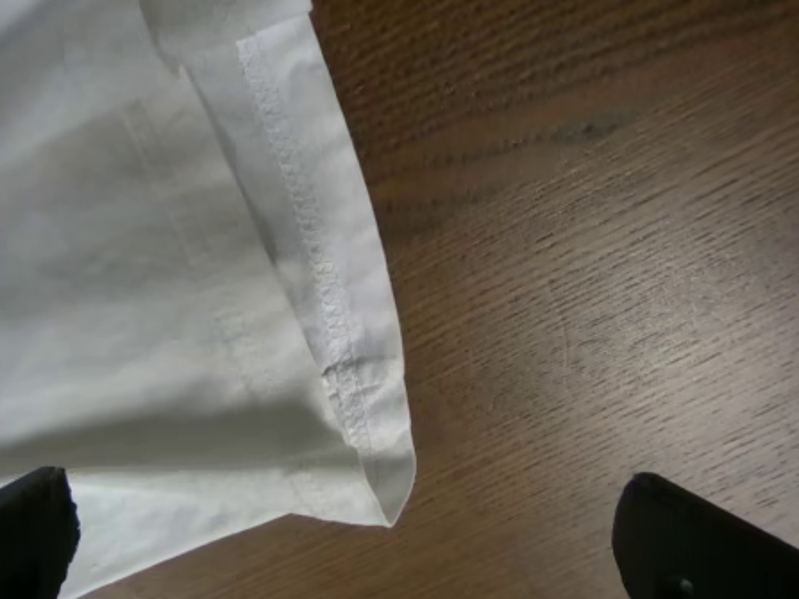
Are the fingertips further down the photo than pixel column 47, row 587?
no
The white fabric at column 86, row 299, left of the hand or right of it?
left
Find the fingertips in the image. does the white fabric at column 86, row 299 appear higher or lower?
higher
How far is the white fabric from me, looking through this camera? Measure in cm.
15.6
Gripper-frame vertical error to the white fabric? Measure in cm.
up by 0.3
